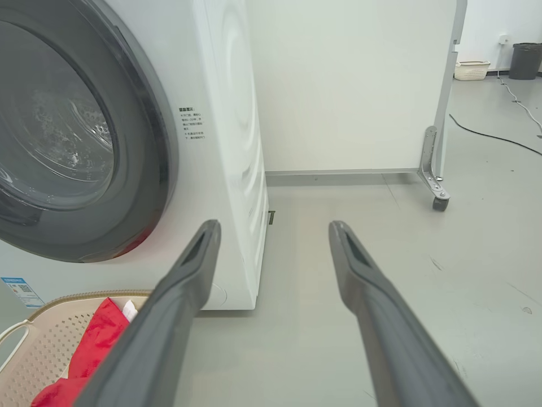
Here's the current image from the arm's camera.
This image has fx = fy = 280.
From the lens, the spot at <18, 108> is about 41.4 cm away.
Of the two, the spot at <427, 203> and the spot at <165, 223>, the farther is the spot at <427, 203>.
The distance from the camera to the spot at <433, 206> minus the distance to the spot at <248, 164> comes out to 30.4 cm.
The Euclidean distance from the spot at <300, 125> to the spot at <18, 108> measures 72.1 cm.
The additional distance from the camera to the spot at <300, 125>, beyond the spot at <242, 82>, is 37.0 cm.
